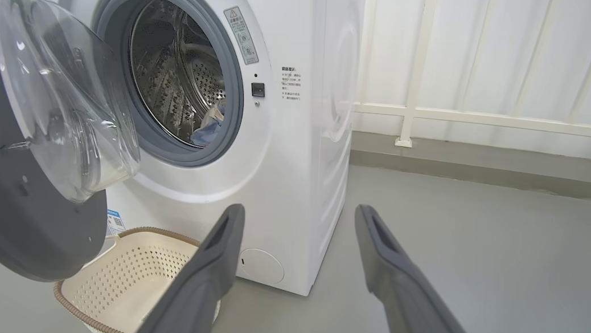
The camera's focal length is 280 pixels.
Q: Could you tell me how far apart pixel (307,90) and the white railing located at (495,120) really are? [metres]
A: 0.985 meters.
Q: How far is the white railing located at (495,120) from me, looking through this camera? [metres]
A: 1.045 meters.
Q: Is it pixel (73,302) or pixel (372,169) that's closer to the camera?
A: Pixel (73,302).
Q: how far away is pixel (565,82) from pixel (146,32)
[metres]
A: 1.324 meters.
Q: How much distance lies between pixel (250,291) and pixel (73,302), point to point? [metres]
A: 0.338 meters.
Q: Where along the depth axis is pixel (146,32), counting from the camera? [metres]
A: 0.570 meters.
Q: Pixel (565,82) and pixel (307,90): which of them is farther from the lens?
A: Pixel (565,82).
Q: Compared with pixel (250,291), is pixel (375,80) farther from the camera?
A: Yes.
